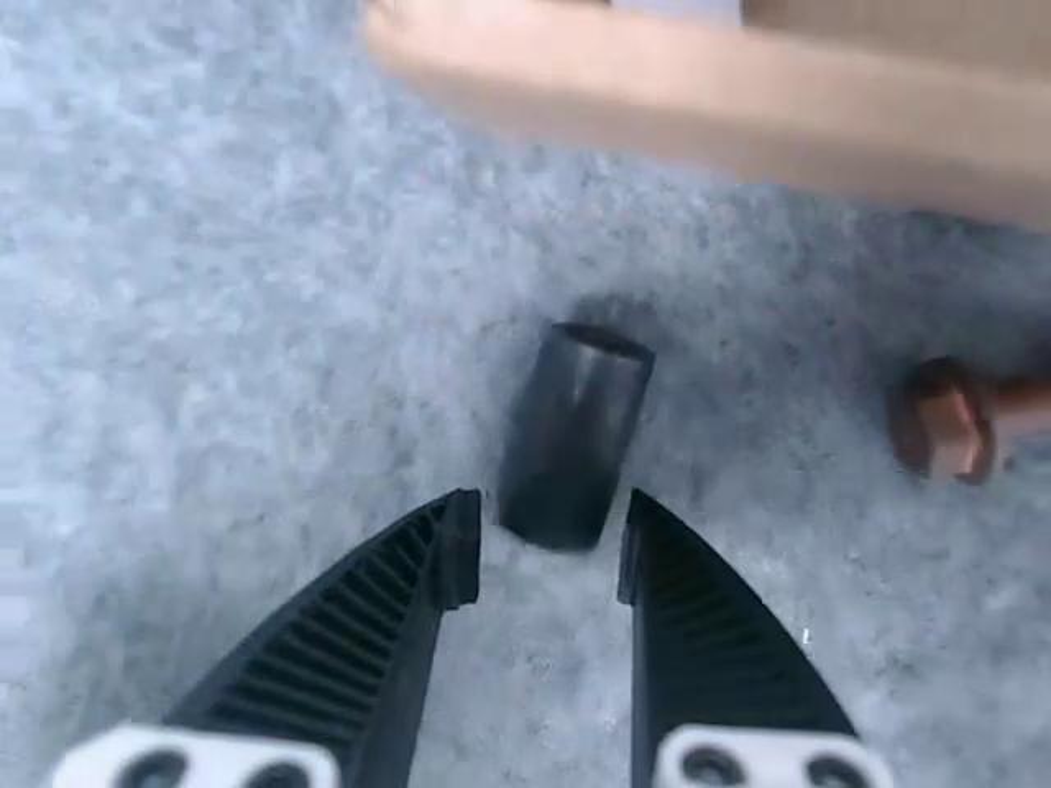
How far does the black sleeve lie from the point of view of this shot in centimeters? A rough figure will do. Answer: approximately 11cm
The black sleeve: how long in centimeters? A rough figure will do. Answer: approximately 4cm
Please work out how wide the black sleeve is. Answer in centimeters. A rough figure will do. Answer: approximately 2cm
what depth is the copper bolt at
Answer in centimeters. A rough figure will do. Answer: approximately 11cm
